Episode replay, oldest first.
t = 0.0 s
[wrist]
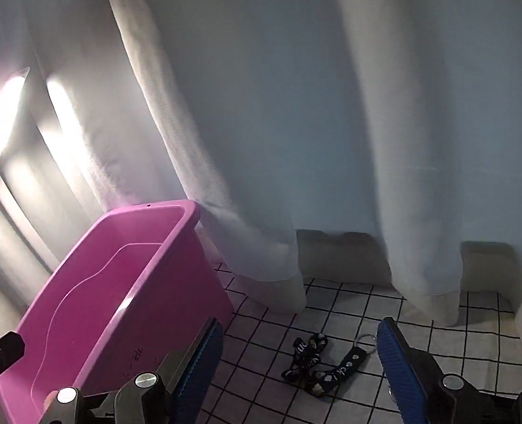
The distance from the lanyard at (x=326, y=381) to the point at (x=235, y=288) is 23.4 centimeters.
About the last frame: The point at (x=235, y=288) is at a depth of 47.0 centimeters.
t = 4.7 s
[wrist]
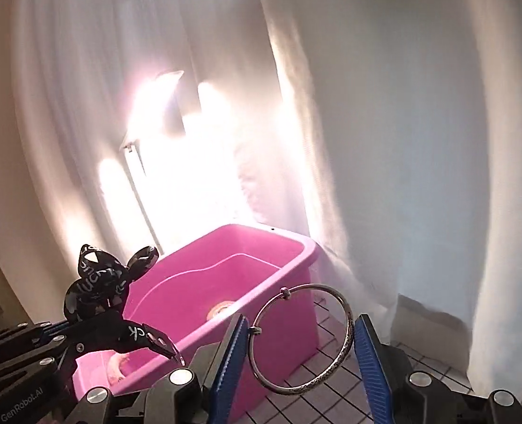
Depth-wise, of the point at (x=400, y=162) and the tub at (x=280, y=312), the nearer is the point at (x=400, y=162).
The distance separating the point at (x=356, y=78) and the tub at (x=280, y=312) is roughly 27.6 centimeters.
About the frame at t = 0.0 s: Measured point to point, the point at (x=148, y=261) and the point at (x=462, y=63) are 51.5 centimeters apart.
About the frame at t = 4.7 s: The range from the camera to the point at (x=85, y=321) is 14.4 centimeters.
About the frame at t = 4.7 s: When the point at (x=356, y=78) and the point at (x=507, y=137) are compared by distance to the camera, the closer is the point at (x=507, y=137).
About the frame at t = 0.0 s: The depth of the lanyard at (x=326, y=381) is 27.4 centimeters.
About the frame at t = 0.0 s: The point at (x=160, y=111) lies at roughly 25.7 centimeters from the camera.
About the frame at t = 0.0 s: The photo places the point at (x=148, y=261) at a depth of 47.5 centimeters.
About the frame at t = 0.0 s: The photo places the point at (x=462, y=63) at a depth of 18.1 centimeters.
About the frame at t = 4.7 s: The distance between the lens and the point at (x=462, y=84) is 19.9 centimeters.
